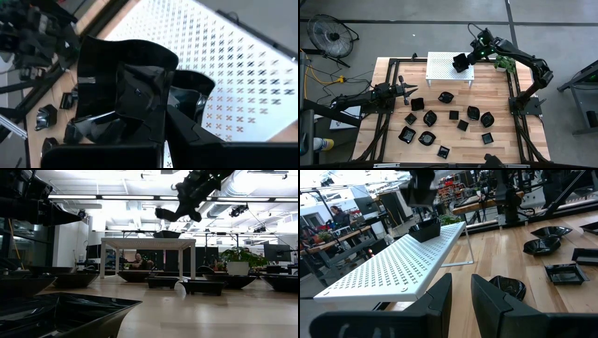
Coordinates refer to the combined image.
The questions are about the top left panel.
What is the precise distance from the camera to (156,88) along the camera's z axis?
12.8 centimetres

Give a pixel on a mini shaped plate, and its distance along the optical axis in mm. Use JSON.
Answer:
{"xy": [126, 88], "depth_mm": 136}

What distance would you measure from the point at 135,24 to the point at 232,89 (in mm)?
217

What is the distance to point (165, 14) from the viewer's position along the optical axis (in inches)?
10.73

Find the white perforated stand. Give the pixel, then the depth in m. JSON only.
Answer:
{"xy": [223, 60], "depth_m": 0.200}

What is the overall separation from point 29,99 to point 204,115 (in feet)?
2.599

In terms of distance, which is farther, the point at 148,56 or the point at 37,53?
the point at 37,53

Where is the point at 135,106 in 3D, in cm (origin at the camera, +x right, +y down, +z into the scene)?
(-1.4, 1.9, 13.1)

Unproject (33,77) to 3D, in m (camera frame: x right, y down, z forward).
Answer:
(-0.322, -0.019, 0.406)

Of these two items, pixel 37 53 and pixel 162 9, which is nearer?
pixel 162 9

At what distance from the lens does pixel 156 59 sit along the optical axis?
0.425ft

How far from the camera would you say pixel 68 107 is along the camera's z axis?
1.758ft

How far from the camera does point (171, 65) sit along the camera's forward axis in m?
0.125

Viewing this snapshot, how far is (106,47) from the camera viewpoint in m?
0.135

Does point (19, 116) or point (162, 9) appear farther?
point (19, 116)

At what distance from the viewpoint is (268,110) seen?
0.532ft

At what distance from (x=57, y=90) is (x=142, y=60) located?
0.619m

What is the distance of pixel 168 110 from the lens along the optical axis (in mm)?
93

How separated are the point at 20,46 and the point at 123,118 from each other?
1.285ft
